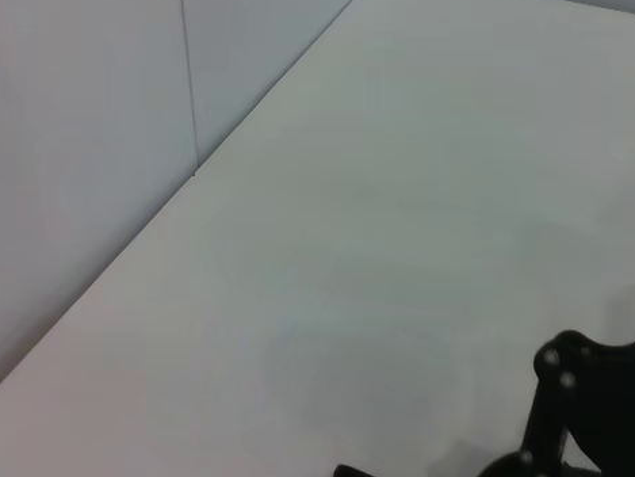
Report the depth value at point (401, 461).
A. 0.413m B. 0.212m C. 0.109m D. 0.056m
A
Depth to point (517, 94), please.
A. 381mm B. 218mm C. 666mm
C
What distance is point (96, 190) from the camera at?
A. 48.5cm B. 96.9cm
A
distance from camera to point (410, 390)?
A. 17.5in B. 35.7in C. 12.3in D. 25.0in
A
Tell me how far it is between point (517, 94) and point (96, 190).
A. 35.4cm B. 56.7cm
A
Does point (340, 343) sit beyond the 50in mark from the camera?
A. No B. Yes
A
